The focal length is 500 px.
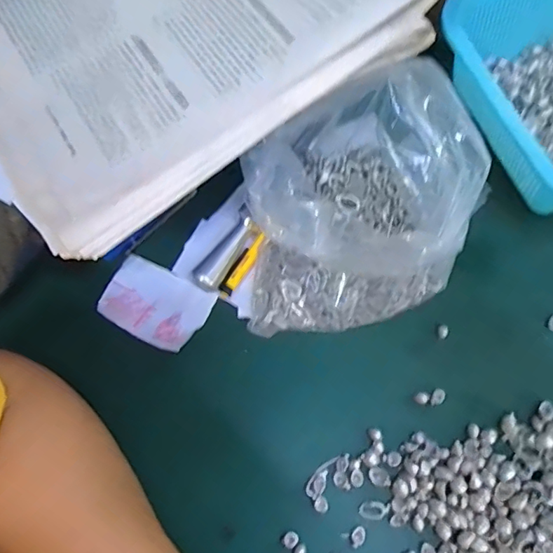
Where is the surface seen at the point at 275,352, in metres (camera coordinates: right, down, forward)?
(-0.001, 0.055, 0.364)

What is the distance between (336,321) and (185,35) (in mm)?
216

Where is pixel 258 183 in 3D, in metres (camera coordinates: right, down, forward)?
(-0.012, -0.063, 0.343)

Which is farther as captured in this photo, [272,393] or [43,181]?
[272,393]

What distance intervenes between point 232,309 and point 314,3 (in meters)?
0.210

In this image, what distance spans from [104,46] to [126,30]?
1.9cm

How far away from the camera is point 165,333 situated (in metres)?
0.362

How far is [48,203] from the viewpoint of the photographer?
11.57 inches

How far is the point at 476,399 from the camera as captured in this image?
13.69 inches

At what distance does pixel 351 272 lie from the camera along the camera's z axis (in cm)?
35.4

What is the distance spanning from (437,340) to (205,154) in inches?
8.16

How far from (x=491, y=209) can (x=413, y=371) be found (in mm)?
140

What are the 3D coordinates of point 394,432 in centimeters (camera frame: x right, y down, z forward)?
(7.9, 10.5, 34.1)

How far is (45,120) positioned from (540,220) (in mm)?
356

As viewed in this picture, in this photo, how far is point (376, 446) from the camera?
333 millimetres

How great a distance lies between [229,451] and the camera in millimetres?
340

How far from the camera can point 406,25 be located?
1.021ft

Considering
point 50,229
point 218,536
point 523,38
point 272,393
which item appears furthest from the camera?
point 523,38

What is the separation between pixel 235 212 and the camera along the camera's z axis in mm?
385

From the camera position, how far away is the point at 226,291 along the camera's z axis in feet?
1.213

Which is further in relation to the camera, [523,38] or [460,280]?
[523,38]

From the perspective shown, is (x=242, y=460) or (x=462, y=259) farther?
(x=462, y=259)

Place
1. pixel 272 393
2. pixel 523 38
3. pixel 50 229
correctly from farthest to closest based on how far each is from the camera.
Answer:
1. pixel 523 38
2. pixel 272 393
3. pixel 50 229
